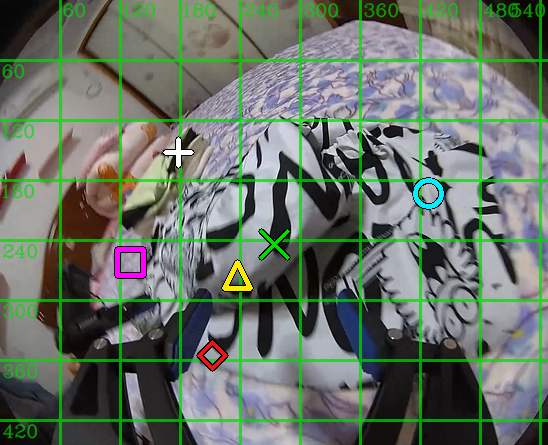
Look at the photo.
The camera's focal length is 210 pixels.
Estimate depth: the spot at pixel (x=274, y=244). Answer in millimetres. 151 millimetres
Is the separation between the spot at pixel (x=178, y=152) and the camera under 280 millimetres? no
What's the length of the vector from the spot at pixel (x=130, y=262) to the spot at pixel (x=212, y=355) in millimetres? 561 millimetres
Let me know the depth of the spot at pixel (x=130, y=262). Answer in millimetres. 590 millimetres
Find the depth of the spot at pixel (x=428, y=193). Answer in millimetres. 158 millimetres
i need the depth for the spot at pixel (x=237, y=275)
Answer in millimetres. 161 millimetres
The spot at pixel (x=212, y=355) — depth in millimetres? 218 millimetres
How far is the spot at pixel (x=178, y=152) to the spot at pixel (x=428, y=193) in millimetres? 570 millimetres
